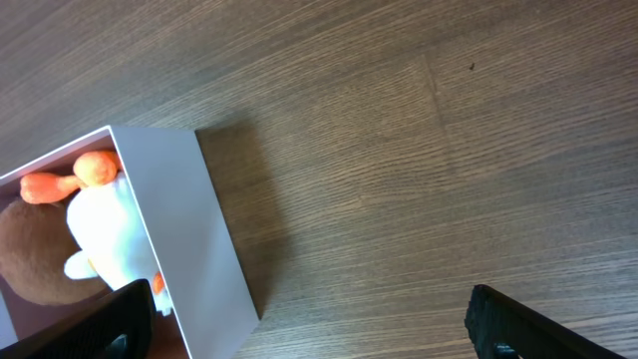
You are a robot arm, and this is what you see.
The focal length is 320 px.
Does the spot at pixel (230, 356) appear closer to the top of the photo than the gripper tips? no
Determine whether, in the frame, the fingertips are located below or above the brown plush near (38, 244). below
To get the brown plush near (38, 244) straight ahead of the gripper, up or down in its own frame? down
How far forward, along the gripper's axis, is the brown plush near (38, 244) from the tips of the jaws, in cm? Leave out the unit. 14.2
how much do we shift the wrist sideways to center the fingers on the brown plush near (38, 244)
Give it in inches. 9.0 left
